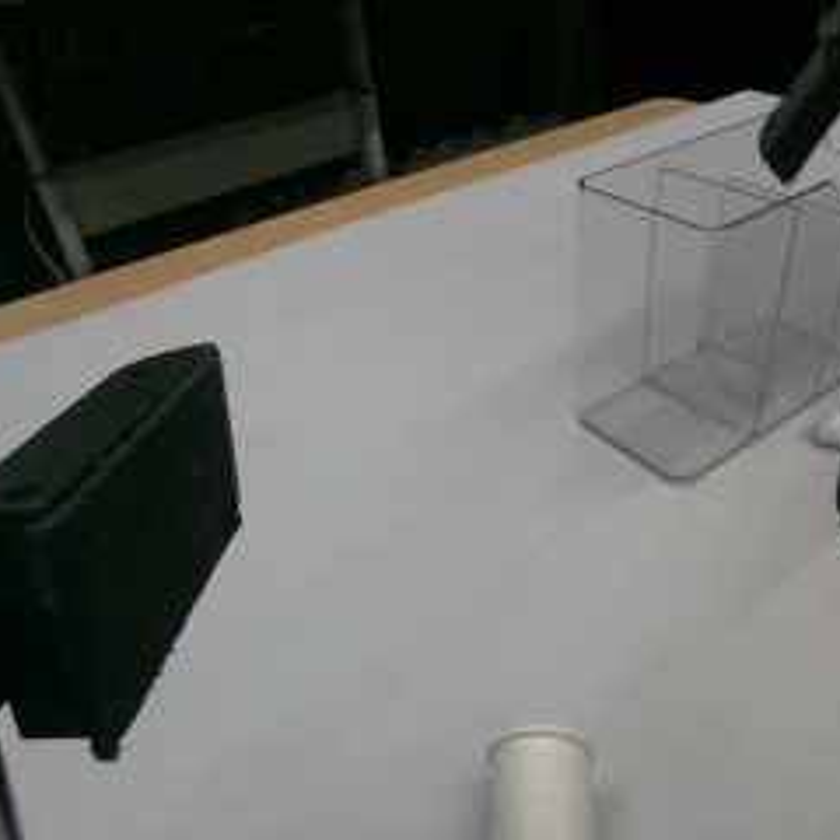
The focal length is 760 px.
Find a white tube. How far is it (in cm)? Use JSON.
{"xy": [540, 757], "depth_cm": 17.9}
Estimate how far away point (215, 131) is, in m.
1.745
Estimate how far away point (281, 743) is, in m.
0.213
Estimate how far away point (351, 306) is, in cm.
41.6
